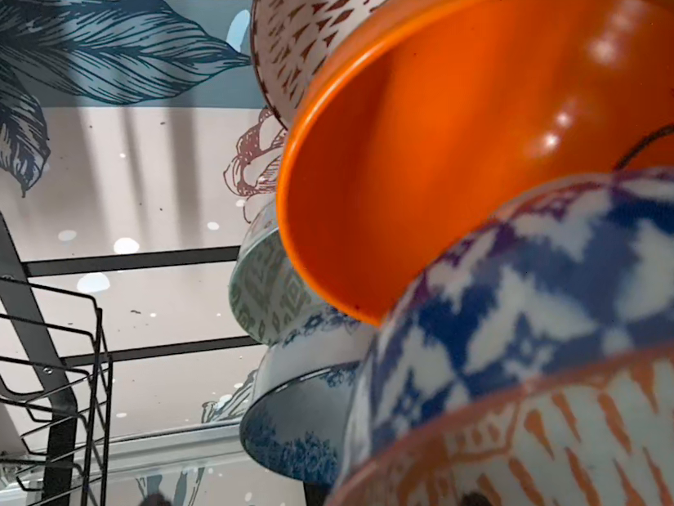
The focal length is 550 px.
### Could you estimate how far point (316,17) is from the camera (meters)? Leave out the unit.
0.174

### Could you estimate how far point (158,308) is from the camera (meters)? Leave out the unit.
0.582

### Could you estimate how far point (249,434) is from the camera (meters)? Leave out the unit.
0.232

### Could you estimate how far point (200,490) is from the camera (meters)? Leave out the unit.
0.797

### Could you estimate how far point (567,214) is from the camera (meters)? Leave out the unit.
0.078

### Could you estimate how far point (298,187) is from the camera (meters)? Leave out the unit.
0.139

